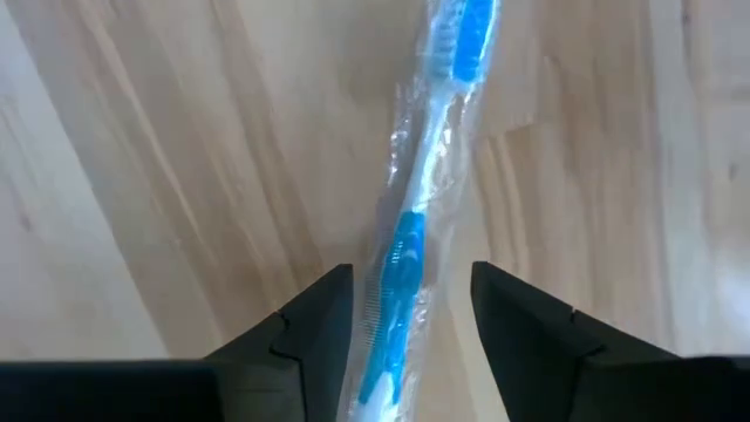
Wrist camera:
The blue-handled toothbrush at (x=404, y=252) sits 0.3 in from the gripper's fingertips.
